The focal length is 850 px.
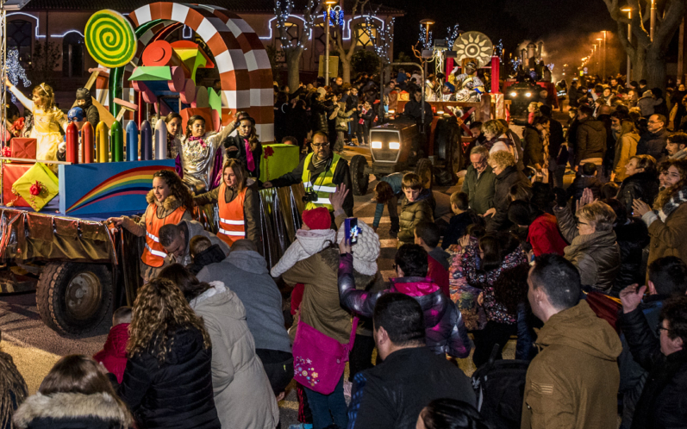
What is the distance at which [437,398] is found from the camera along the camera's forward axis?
3212 mm

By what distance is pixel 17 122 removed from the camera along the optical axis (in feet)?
32.7

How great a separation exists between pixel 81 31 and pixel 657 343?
53636mm

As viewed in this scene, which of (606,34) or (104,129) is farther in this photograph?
(606,34)

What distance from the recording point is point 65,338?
783cm

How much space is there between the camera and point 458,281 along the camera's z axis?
20.7ft

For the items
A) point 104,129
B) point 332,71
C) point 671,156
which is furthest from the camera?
point 332,71

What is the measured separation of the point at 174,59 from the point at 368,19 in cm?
4347

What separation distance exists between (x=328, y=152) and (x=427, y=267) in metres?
4.10

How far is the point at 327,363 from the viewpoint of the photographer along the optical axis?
5.13m

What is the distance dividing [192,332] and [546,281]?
1.59 metres

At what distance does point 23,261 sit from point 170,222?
82.0 inches

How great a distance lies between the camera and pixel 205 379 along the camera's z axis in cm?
393

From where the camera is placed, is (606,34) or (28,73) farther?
(606,34)

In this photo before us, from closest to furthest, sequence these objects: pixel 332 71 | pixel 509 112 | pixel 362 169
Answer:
pixel 362 169 < pixel 509 112 < pixel 332 71

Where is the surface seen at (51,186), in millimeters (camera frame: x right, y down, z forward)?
(-2845, -273, 8181)

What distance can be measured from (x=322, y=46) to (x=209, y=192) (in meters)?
49.0

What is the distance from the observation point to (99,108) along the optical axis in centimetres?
1016

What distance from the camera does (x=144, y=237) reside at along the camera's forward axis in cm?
771

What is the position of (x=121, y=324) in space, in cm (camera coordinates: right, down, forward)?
(-117, 58, 448)

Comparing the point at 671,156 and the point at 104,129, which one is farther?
the point at 671,156

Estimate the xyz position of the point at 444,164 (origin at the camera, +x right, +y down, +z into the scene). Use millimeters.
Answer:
(2023, -996, 16961)

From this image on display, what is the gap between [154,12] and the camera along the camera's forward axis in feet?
31.7
